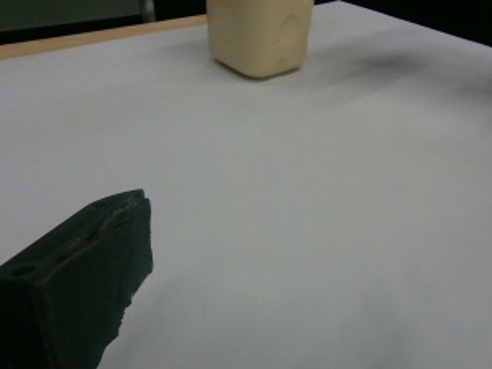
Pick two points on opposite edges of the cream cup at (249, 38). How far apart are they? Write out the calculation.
True span ≈ 9.9 cm
Endpoints: (208, 38), (307, 38)
Span in the image = 307 − 208 = 99 px
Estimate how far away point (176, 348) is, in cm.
14.5
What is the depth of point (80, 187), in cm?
21.0
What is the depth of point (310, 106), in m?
0.321
